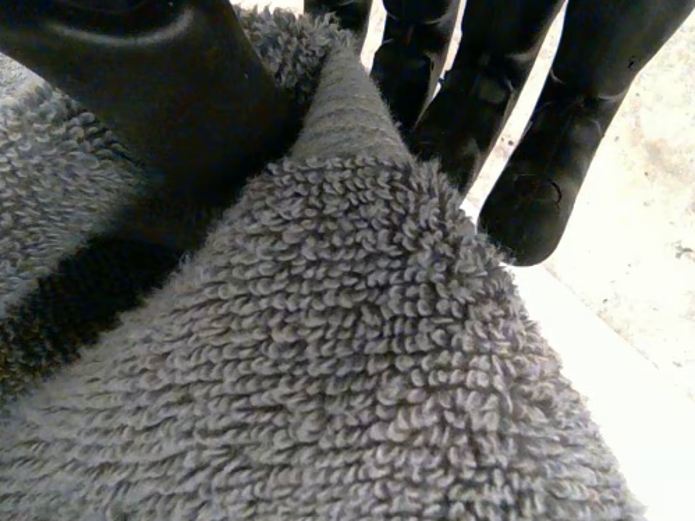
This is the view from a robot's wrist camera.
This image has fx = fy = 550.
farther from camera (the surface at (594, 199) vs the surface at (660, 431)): the surface at (594, 199)
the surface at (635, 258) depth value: 55.8 centimetres
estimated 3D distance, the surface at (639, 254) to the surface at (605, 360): 11.9 centimetres
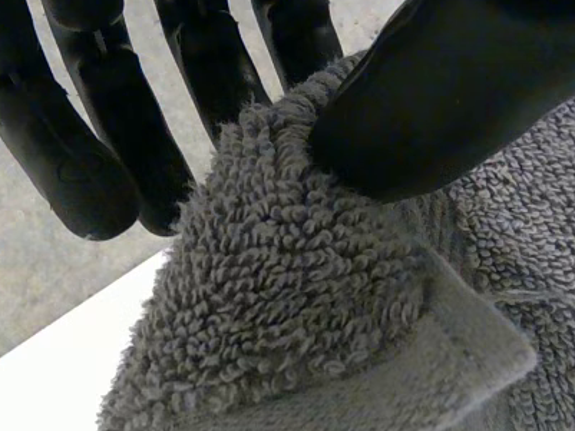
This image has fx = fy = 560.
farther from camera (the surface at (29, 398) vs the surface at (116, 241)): the surface at (116, 241)
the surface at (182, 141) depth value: 59.7 centimetres
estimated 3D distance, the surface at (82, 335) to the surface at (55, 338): 4.3 centimetres
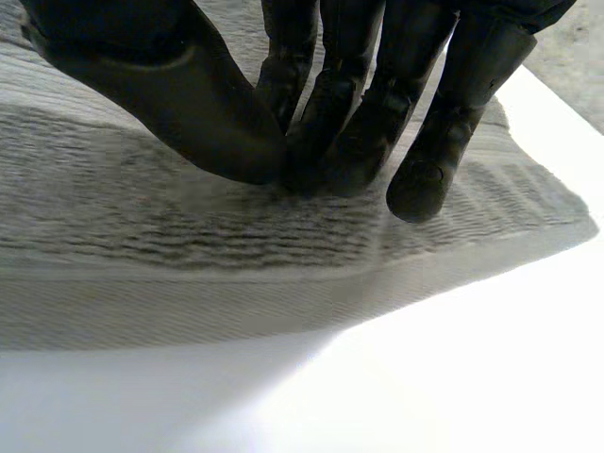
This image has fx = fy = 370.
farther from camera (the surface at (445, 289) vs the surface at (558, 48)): the surface at (558, 48)
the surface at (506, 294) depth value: 16.6 centimetres
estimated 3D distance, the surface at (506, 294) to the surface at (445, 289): 3.9 centimetres
